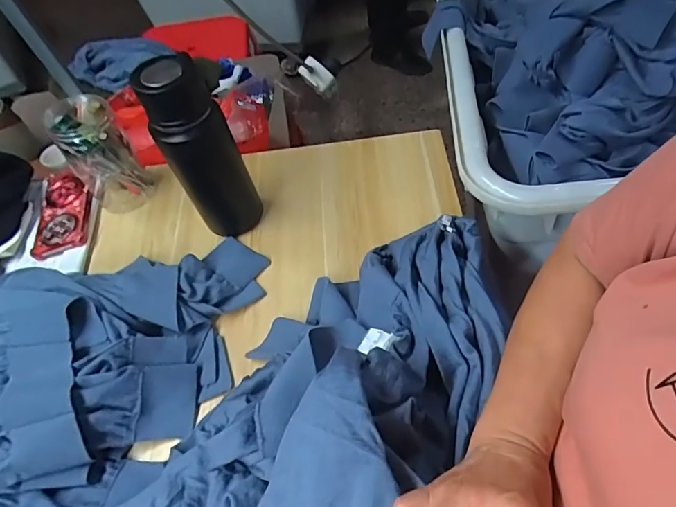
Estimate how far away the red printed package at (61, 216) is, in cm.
69.4
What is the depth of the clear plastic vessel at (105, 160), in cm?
67.1
